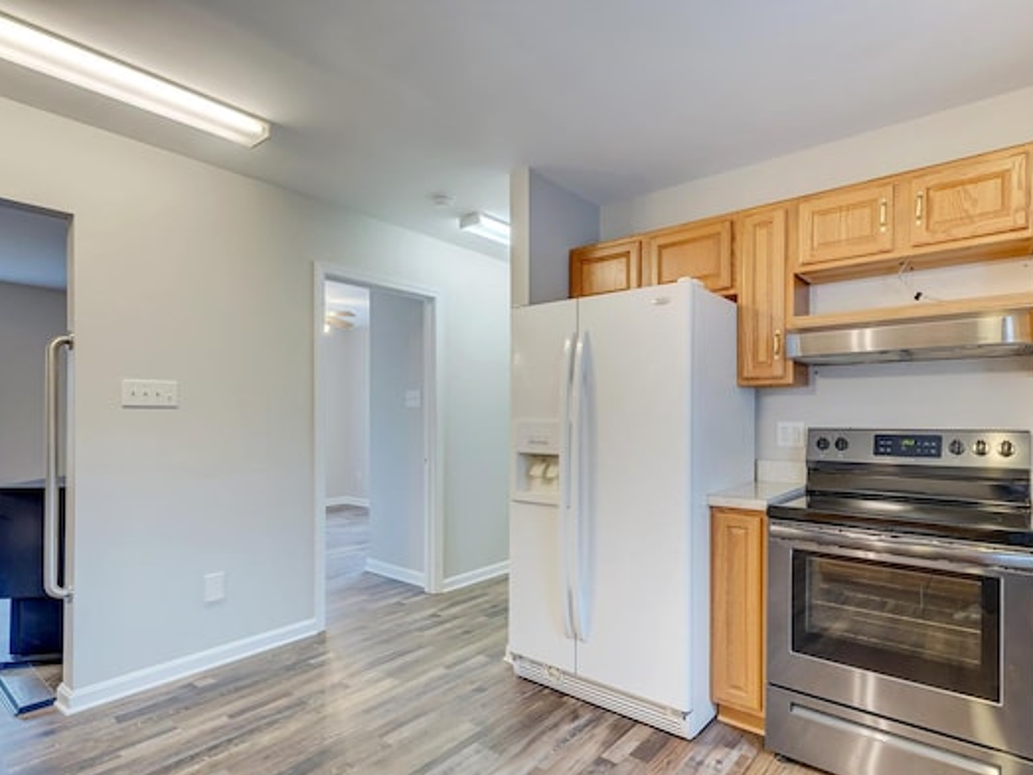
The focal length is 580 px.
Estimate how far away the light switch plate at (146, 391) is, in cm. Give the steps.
Opposite edges: (121, 393), (178, 394)
Real size ≈ 26.2 cm
Size in the image = √((178 − 121)² + (394 − 393)²) = 57 px
Depth = focal length × real size / size in the image = 580 × 26.2 / 57 = 266.6 cm
